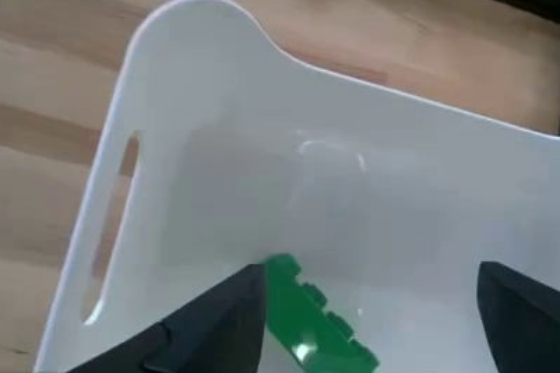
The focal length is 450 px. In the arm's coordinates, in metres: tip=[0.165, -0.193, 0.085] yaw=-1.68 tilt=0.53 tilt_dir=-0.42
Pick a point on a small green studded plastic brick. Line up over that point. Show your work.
Small green studded plastic brick: pixel (312, 330)
Going straight down, the gripper lands at: (316, 275)
Error right in the image ≈ -0.006 m
Error up in the image ≈ -0.022 m
Image right, in the arm's axes = (cos(yaw), sin(yaw)) = (cos(-1.68), sin(-1.68)) = (-0.109, -0.994)
Image up, in the arm's axes = (-sin(yaw), cos(yaw)) = (0.994, -0.109)
Move = error right × image right + error up × image up = -0.006 × (-0.109, -0.994) + (-0.022) × (0.994, -0.109) = (-0.021, 0.008) m
New position = tip + move = (0.165, -0.193) + (-0.021, 0.008) = (0.144, -0.185) m
Distance to move = √((-0.021)² + 0.008²) = 0.022 m
Lined up already (within 0.02 m)? 0.022 ≥ 0.02, so no
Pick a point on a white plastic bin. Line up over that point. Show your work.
White plastic bin: pixel (305, 162)
Going straight down, the gripper lands at: (316, 275)
Error right in the image ≈ -0.007 m
Error up in the image ≈ 0.052 m
Image right, in the arm's axes = (cos(yaw), sin(yaw)) = (cos(-1.68), sin(-1.68)) = (-0.109, -0.994)
Image up, in the arm's axes = (-sin(yaw), cos(yaw)) = (0.994, -0.109)
Move = error right × image right + error up × image up = -0.007 × (-0.109, -0.994) + 0.052 × (0.994, -0.109) = (0.052, 0.001) m
New position = tip + move = (0.165, -0.193) + (0.052, 0.001) = (0.217, -0.192) m
Distance to move = √(0.052² + 0.001²) = 0.052 m
Lined up already (within 0.02 m)? 0.052 ≥ 0.02, so no
